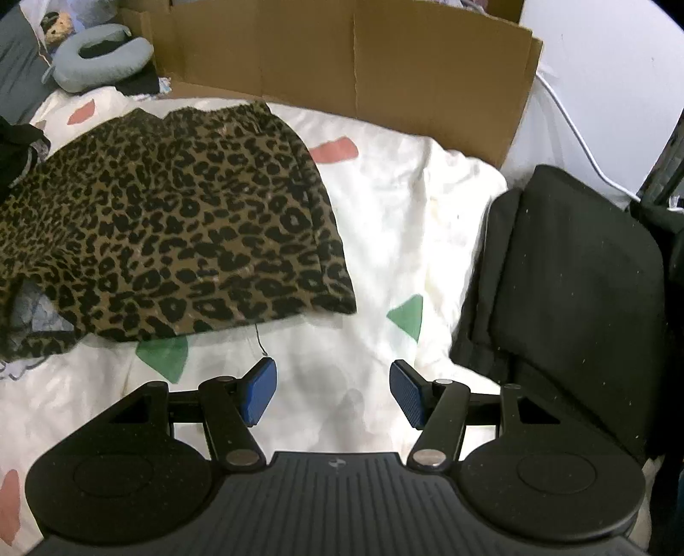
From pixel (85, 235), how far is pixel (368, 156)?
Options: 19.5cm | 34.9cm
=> 34.9cm
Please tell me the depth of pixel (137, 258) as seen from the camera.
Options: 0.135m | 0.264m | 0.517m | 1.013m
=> 0.264m
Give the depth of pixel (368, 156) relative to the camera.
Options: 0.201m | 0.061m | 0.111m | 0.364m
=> 0.364m
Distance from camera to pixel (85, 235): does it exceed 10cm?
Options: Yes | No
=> Yes
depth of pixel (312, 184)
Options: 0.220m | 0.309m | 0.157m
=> 0.309m
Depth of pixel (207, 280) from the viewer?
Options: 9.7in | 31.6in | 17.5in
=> 9.7in
